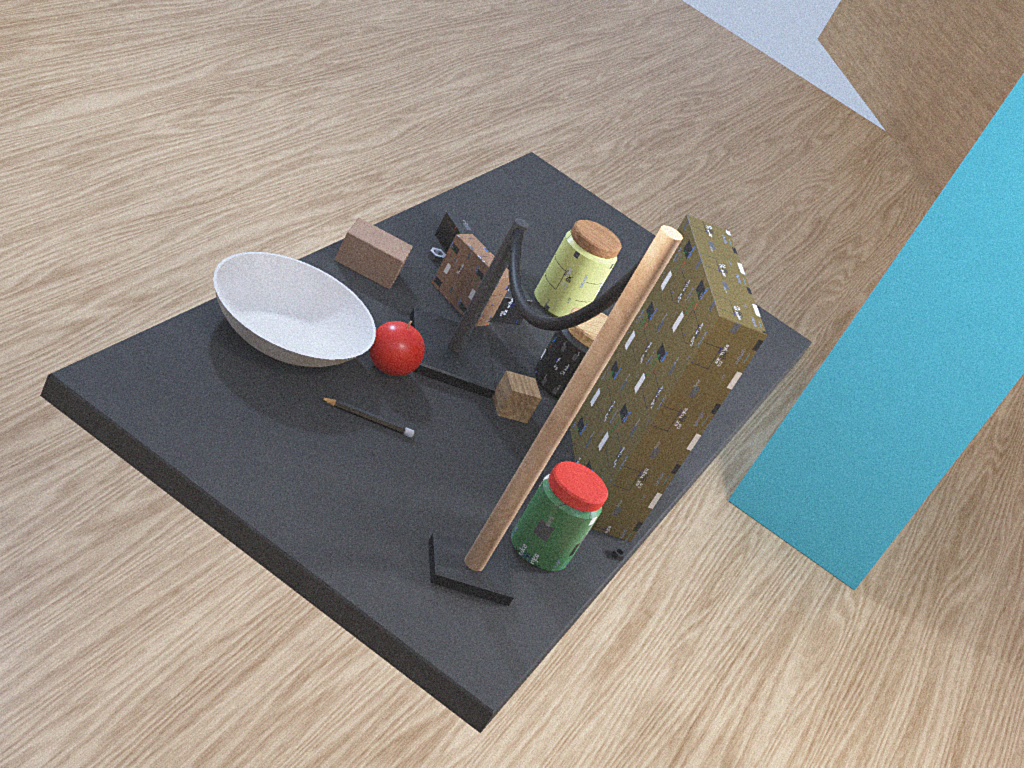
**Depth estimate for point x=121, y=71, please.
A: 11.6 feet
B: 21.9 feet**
A

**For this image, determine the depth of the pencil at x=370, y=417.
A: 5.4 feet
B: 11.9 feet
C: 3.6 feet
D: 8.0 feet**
A

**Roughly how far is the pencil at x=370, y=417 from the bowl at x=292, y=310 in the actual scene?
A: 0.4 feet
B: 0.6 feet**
B

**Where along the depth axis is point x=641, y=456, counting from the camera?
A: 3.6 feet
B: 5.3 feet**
B

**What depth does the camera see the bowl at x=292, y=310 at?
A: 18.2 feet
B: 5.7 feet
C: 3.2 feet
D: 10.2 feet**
B

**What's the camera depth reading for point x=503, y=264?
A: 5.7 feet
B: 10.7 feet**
A

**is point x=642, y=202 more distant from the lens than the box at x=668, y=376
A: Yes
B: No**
A

